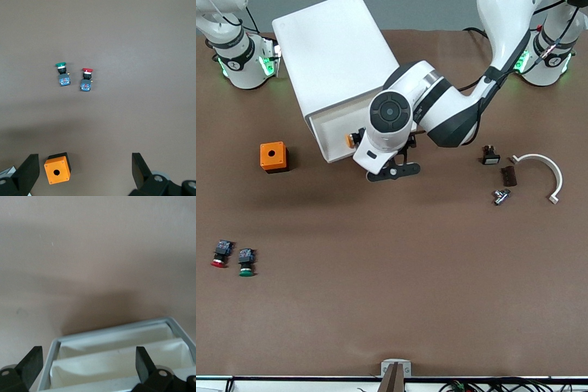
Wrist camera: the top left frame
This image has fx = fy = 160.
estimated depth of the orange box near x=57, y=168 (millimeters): 546
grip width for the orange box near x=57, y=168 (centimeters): 8
